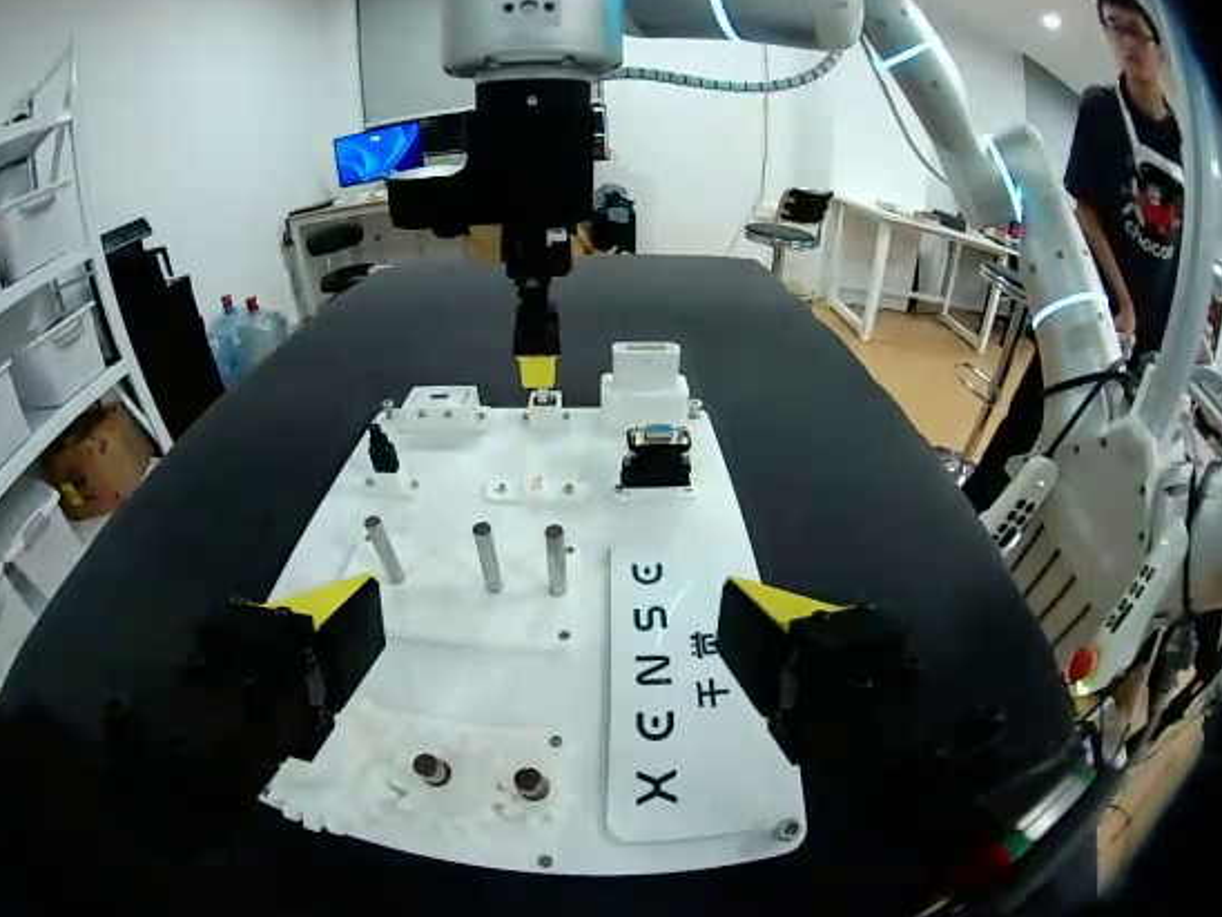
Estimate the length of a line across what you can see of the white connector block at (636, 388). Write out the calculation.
Actual size ≈ 5.9 cm
Opposite edges: (603, 388), (687, 388)
Size in pixels = 687 - 603 = 84 px
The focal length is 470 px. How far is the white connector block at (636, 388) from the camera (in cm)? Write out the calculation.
Distance from the camera = focal length · actual size / size in pixels = 470 · 5.9 / 84 = 33.0 cm
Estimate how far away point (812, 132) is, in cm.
216.5
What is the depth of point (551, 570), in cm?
20.2
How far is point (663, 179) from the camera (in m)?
2.640
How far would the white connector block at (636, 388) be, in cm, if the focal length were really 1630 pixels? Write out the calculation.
Distance from the camera = focal length · actual size / size in pixels = 1630 · 5.9 / 84 = 114.5 cm
